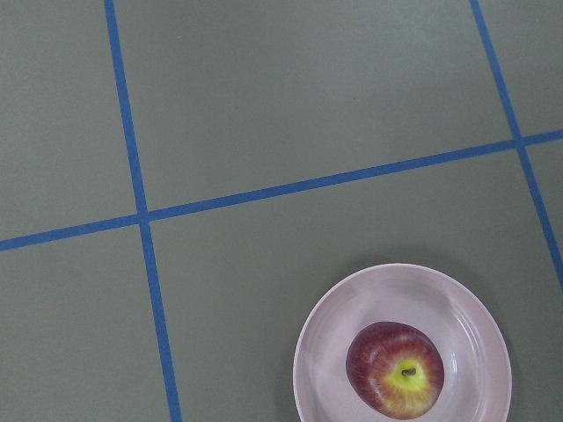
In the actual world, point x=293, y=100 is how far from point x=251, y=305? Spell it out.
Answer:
Twenty-two centimetres
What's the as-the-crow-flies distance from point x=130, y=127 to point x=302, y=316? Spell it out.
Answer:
Twenty-six centimetres
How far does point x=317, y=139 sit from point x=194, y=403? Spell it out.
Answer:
Twenty-eight centimetres
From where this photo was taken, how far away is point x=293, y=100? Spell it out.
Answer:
Forty-three centimetres
